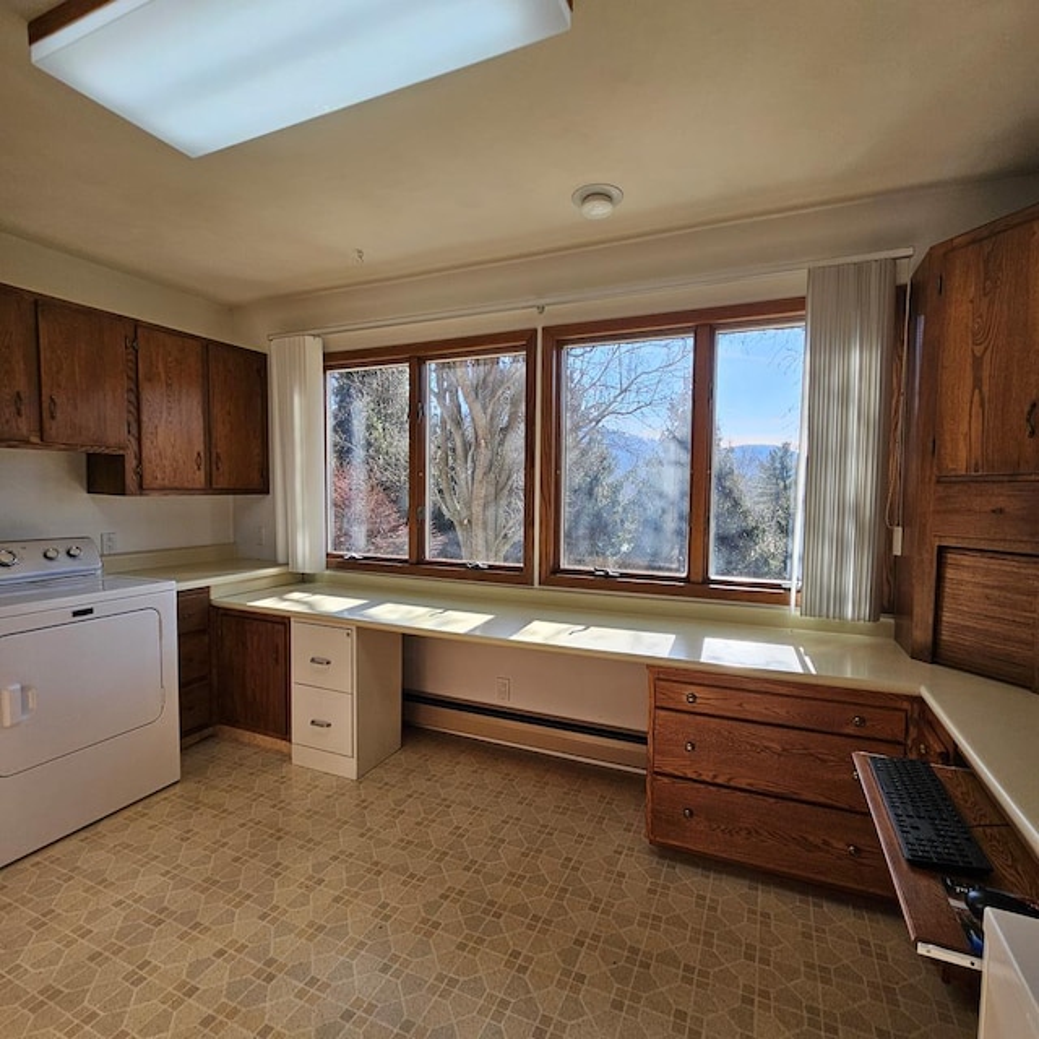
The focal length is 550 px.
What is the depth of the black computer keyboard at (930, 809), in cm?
118.6
